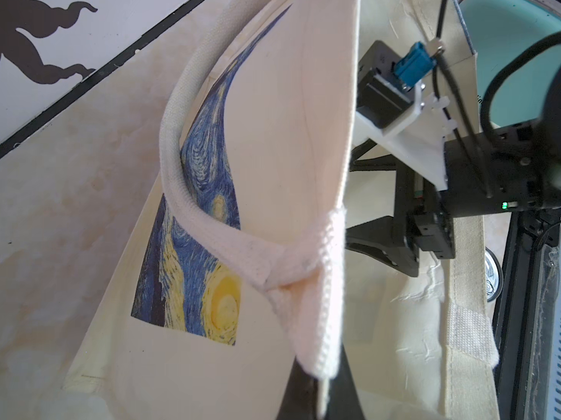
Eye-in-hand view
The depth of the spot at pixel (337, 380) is 7.1 cm.
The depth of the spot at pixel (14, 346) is 31.9 cm.
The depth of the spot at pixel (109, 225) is 37.0 cm.
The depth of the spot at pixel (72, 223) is 36.8 cm.
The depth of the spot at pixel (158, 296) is 21.5 cm.
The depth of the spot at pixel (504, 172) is 14.6 cm.
